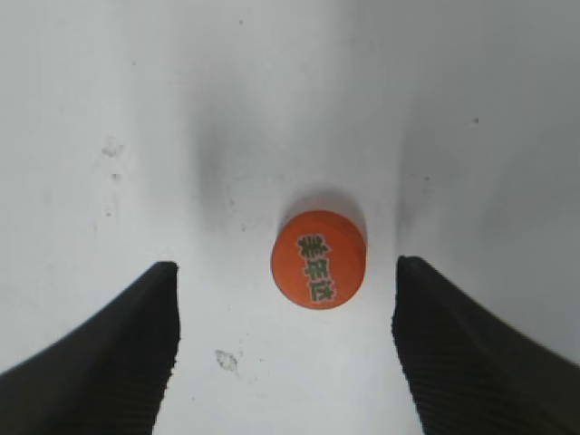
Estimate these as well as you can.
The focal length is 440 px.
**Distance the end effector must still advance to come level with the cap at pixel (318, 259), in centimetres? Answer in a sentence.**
Along where the gripper points, the separation between its tips and the cap at pixel (318, 259) is 0.6 cm.

